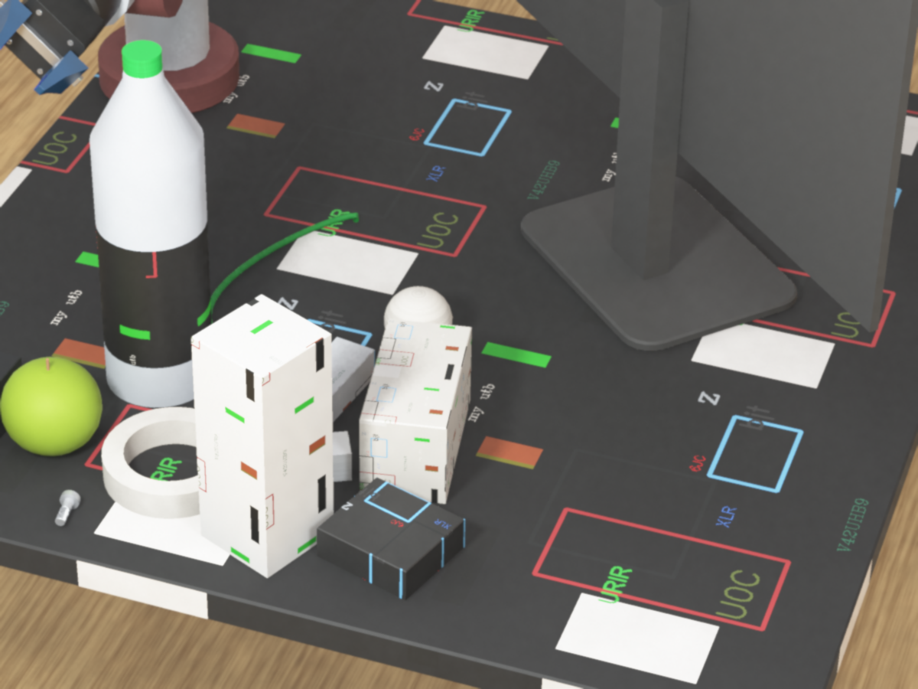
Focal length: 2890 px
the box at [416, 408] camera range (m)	2.23
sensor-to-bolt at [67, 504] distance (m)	2.23
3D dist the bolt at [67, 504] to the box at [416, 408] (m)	0.28
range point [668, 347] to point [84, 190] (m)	0.56
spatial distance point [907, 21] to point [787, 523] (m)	0.42
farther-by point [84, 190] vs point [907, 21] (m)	0.54
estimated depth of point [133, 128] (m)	2.20
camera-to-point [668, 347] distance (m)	2.42
